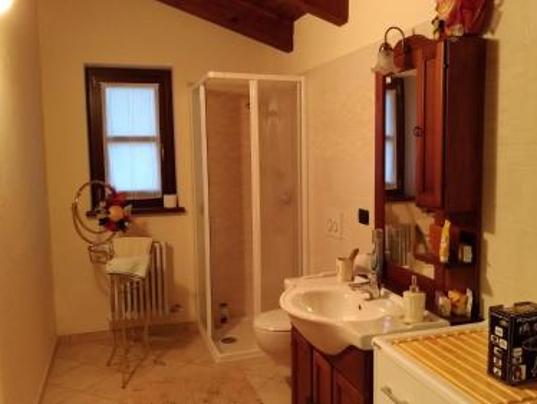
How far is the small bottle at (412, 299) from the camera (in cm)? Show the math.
Opposite edges: (414, 275), (414, 323)
Actual size ≈ 17.1 cm
Size in the image = 323 - 275 = 48 px
Focal length ≈ 520 px
Depth = focal length · actual size / size in the image = 520 · 17.1 / 48 = 185.2 cm
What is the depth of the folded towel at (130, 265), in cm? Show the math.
Opposite edges: (105, 264), (149, 264)
Actual size ≈ 28.9 cm
Size in the image = 149 - 105 = 44 px
Depth = focal length · actual size / size in the image = 520 · 28.9 / 44 = 341.5 cm
